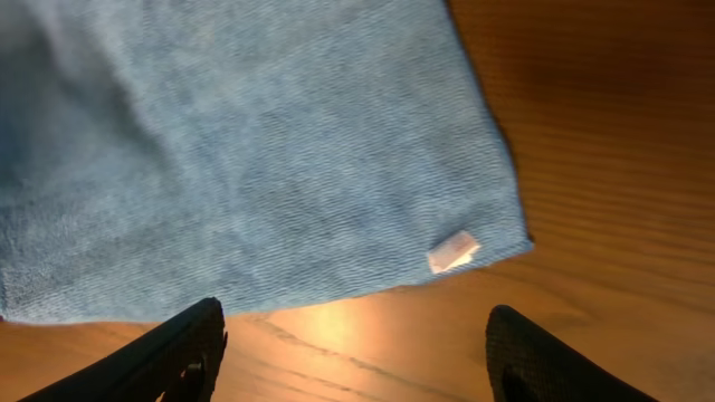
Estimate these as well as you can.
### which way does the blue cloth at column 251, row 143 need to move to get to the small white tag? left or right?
right

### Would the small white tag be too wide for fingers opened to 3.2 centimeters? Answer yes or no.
no

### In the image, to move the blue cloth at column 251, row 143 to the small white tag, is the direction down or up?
down

